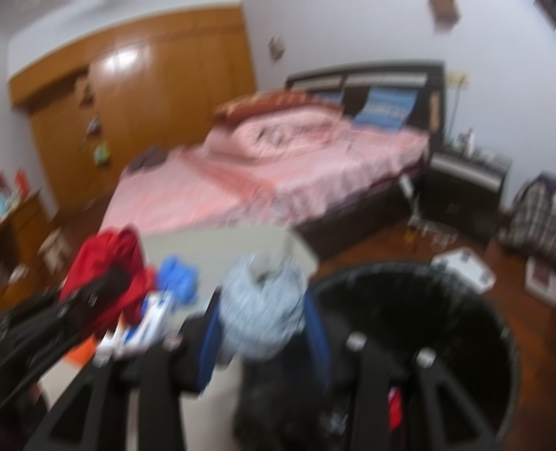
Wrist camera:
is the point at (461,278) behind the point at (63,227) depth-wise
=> No
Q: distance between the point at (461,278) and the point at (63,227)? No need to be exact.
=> 3860 mm
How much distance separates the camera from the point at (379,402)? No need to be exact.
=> 47 mm
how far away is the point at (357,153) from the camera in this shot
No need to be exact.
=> 1155 mm
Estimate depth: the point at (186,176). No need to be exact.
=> 1212 mm
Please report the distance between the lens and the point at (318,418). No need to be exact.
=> 232 mm
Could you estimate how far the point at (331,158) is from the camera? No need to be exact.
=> 1116 mm
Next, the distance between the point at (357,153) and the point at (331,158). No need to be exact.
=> 162 mm
